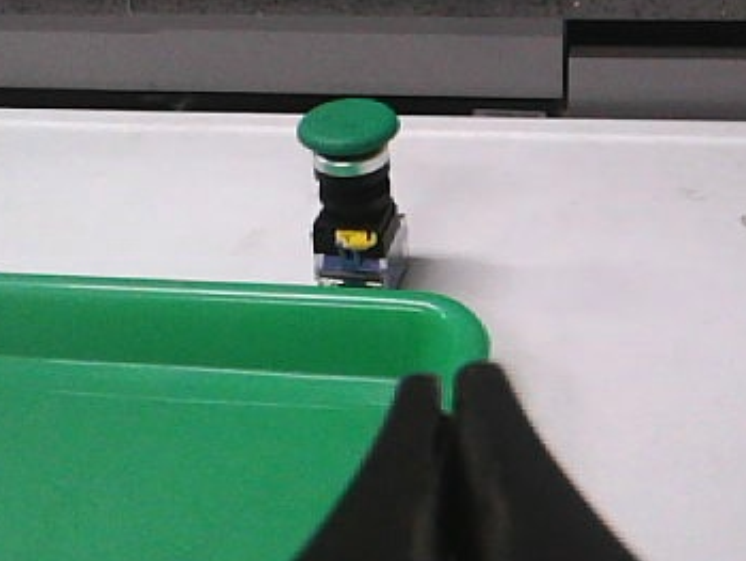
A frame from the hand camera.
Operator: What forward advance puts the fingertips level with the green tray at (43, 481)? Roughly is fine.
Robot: Around 7 inches to go.
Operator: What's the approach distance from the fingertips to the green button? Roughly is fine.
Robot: Around 11 inches forward.
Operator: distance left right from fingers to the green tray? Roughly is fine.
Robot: Should be 5 inches to the left.
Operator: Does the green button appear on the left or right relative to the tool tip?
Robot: It's left for the green button.
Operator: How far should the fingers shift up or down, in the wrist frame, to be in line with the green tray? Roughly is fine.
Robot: Roughly 6 inches down.
